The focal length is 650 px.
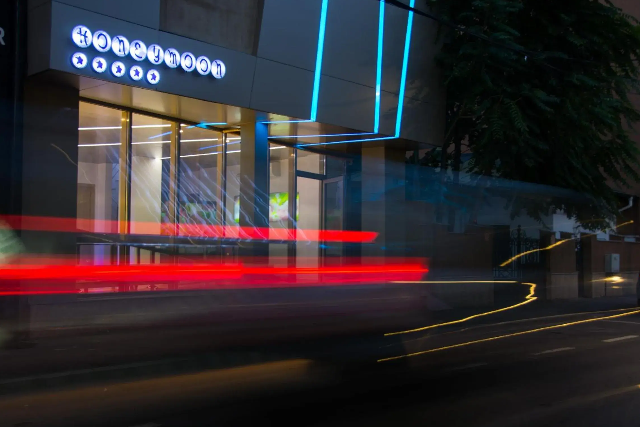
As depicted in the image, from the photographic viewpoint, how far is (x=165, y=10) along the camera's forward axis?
13.2 m

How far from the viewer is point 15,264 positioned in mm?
10614

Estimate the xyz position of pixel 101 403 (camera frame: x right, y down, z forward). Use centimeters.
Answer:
(-231, 200, 690)

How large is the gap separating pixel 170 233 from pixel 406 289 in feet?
19.4

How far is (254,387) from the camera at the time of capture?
7.68 m

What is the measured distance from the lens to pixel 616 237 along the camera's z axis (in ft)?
97.0

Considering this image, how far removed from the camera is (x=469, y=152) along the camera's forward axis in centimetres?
2178

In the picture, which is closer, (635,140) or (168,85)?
(168,85)

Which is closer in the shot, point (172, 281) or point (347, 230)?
point (172, 281)

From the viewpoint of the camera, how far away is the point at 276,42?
15229mm

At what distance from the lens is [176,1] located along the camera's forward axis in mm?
13380

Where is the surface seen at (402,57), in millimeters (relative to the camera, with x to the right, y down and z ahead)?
(2293, -4338, 18221)

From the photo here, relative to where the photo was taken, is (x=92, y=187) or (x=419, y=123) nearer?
(x=92, y=187)

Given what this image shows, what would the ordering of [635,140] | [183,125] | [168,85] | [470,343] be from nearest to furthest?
1. [470,343]
2. [168,85]
3. [183,125]
4. [635,140]

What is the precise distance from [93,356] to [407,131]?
1162 centimetres

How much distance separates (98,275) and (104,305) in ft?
5.80

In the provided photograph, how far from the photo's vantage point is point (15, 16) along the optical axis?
11625 millimetres

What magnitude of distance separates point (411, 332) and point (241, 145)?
6970mm

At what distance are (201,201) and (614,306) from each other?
1248 cm

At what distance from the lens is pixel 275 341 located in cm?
1116

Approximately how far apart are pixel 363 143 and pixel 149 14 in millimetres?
8321

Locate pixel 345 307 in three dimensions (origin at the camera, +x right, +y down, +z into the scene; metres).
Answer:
(0.56, 2.07, 14.48)

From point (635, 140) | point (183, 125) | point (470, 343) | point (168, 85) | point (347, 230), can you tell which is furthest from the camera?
point (635, 140)
